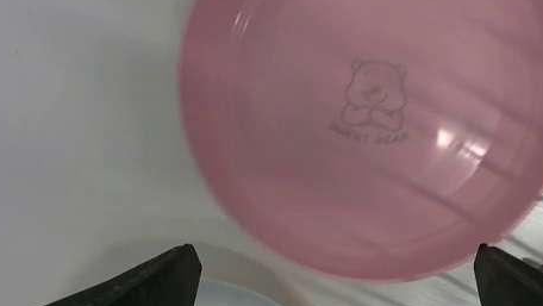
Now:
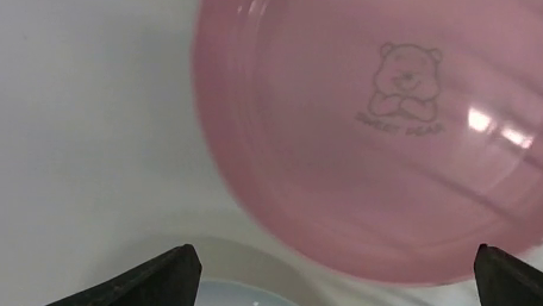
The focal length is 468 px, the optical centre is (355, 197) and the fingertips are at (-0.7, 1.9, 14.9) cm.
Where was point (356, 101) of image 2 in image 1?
[330, 112]
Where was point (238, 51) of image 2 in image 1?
[221, 67]
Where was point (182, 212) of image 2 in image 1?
[166, 218]
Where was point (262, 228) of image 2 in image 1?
[244, 230]
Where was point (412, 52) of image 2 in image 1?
[380, 68]
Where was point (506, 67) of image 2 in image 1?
[463, 82]
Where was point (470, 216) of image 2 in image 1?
[435, 217]
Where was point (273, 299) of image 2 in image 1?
[254, 298]
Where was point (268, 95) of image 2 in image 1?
[249, 107]
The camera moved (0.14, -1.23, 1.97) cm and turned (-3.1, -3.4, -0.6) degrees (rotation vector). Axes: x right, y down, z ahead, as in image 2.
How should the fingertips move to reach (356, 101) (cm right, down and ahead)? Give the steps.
Same point in image 1: (330, 112)
Lens distortion: small
Corrected for the turn = (330, 112) rotated by (3.1, 3.4, 0.6) degrees = (359, 86)
Shift in y = 86 - 101 = -15 px
Pixels from centre = 86 - 197 = -111 px
Depth = (focal length · move down - pixels from centre · move ahead) / shift = (468 · (-1.23) - (-111) · 1.97) / (-15) = (-575.64 - (-218.67)) / (-15) = -356.97 / (-15) = 23.8 cm
Right of the camera = (x - centre x) · depth / focal length = (356 - 355) · 23.8 / 468 = 0.1 cm
Down from the camera = (y - centre y) · depth / focal length = (101 - 197) · 23.8 / 468 = -4.9 cm
Offset = (right, down, depth) - fingertips = (0.1, -4.9, 23.8) - (-0.7, 1.9, 14.9) = (0.8, -6.8, 8.9) cm
If I closed now, would that point be between the fingertips? no
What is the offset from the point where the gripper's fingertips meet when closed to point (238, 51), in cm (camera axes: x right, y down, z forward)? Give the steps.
Same point in image 1: (221, 67)
Lens distortion: small
Corrected for the turn = (221, 67) rotated by (3.1, 3.4, 0.6) degrees = (250, 40)
Shift in x = 250 - 238 = 12 px
Pixels from centre = 250 - 355 = -105 px
Depth = (focal length · move right - pixels from centre · move ahead) / shift = (468 · 0.14 - (-105) · 1.97) / 12 = (65.52 - (-206.85)) / 12 = 272.37 / 12 = 22.7 cm
Right of the camera = (x - centre x) · depth / focal length = (238 - 355) · 22.7 / 468 = -5.7 cm
Down from the camera = (y - centre y) · depth / focal length = (51 - 197) · 22.7 / 468 = -7.1 cm
Offset = (right, down, depth) - fingertips = (-5.7, -7.1, 22.7) - (-0.7, 1.9, 14.9) = (-5.0, -9.0, 7.8) cm
If I closed now, would that point be between the fingertips? no
